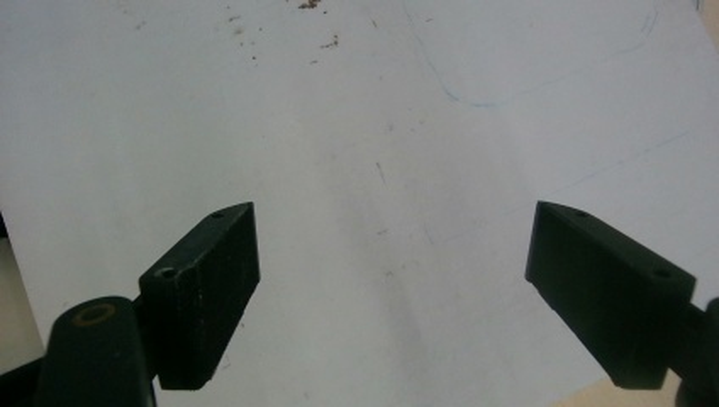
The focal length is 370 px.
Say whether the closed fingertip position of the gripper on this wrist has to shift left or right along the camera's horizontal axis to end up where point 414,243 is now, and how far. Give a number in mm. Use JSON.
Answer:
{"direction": "right", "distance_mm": 28}

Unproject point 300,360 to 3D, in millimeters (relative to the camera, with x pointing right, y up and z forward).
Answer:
(-36, -99, 232)

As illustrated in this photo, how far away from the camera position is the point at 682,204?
25.2cm

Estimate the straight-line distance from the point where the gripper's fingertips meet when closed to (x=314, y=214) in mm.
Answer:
134

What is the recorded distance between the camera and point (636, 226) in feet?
0.819

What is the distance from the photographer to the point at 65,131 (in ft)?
0.791

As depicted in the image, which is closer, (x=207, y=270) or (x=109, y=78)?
(x=207, y=270)

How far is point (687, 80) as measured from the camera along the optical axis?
0.261m

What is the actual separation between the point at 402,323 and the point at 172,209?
16.6 centimetres

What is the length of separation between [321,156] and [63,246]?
17.5 centimetres

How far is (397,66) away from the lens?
0.254m

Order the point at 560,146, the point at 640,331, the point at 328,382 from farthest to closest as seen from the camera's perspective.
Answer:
the point at 560,146 > the point at 328,382 > the point at 640,331

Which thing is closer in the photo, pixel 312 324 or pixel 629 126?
pixel 312 324

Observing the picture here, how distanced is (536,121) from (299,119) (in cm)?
16.3

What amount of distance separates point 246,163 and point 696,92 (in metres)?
0.319

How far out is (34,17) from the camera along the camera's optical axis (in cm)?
24.9

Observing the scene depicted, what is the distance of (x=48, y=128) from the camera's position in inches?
9.49

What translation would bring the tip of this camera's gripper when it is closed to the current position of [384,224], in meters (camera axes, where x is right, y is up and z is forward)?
(0.008, -0.005, 0.130)

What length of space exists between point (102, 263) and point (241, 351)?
0.345ft

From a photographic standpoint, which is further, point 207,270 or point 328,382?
point 328,382

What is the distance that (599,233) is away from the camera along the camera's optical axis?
8.0 centimetres

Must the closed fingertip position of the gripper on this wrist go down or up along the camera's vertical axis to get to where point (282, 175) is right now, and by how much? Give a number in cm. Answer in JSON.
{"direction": "up", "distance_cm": 2.7}

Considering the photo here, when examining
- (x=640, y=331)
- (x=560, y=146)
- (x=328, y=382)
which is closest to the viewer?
(x=640, y=331)

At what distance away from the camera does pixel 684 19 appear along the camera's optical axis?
0.872 ft

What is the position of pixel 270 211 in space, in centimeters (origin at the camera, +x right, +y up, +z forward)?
(-5.7, -0.4, 24.0)

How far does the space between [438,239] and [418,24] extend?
0.151 metres

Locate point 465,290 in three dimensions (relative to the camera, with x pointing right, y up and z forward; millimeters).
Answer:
(70, -57, 240)
